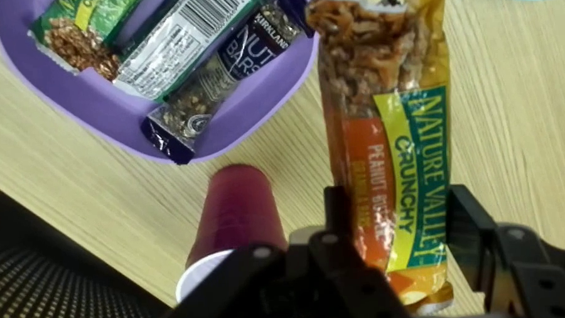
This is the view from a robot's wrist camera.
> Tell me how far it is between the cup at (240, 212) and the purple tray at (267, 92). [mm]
95 mm.
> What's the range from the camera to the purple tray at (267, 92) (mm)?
357 mm.
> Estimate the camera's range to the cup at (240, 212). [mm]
356 mm.
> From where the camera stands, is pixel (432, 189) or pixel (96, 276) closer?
Pixel (432, 189).
